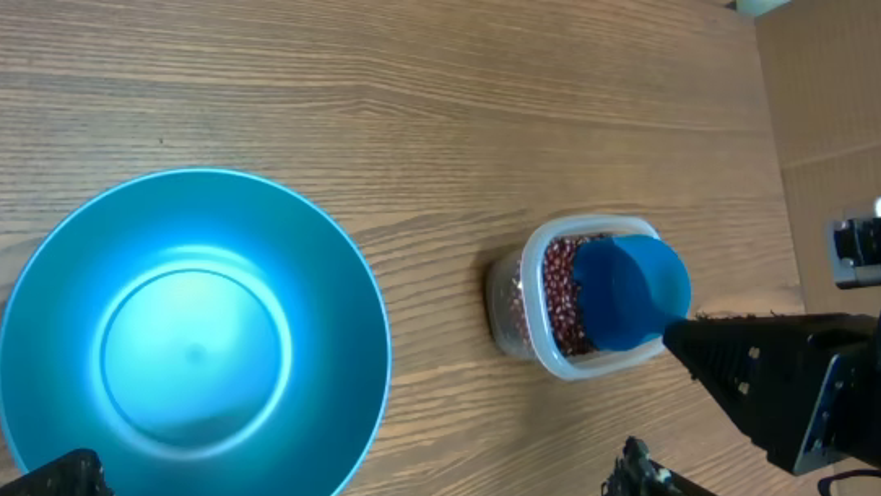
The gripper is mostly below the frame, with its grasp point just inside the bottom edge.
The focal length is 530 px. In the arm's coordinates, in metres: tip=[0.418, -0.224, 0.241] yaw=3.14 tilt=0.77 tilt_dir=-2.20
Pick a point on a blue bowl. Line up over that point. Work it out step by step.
Blue bowl: at (194, 360)
Going straight down, the gripper lands at: (164, 406)
Offset right in the image ≈ 0.015 m
Offset up in the image ≈ 0.025 m
Image right, in the arm's axes = (cos(yaw), sin(yaw)) = (cos(3.14), sin(3.14)) = (-1.000, 0.002)
Image up, in the arm's axes = (-sin(yaw), cos(yaw)) = (-0.002, -1.000)
Move = offset right · image right + offset up · image up = 0.015 · (-1.000, 0.002) + 0.025 · (-0.002, -1.000) = (-0.015, -0.025) m
New position = tip + move = (0.418, -0.224) + (-0.015, -0.025) = (0.403, -0.249) m
Distance to move = √((-0.015)² + (-0.025)²) = 0.029 m
Lined up before the move (within 0.02 m)? 0.029 ≥ 0.02, so no
